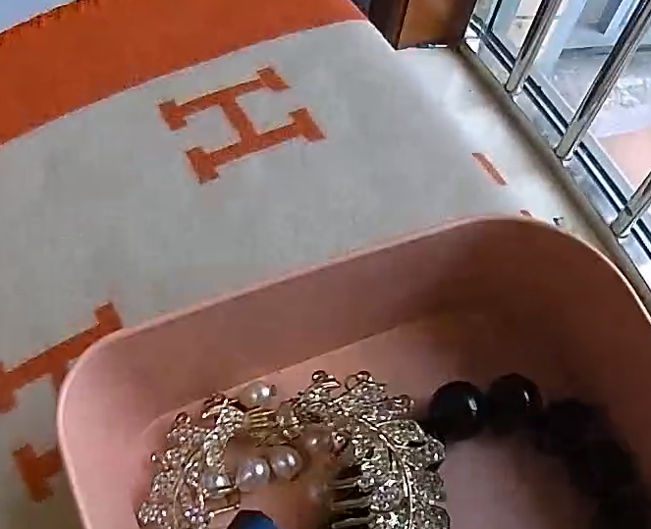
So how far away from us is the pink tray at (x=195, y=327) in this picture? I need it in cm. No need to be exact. Approximately 12 cm.
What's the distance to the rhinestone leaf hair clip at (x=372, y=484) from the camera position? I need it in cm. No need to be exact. Approximately 13 cm.
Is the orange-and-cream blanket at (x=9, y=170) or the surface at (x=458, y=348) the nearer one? Going with the surface at (x=458, y=348).
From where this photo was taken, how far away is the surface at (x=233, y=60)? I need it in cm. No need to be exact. The camera is 23 cm from the surface at (x=233, y=60).
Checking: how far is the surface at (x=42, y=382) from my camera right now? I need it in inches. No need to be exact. The surface at (x=42, y=382) sits about 6 in away.
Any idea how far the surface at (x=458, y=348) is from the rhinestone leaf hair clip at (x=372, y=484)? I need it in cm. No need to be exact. I'd say 5 cm.
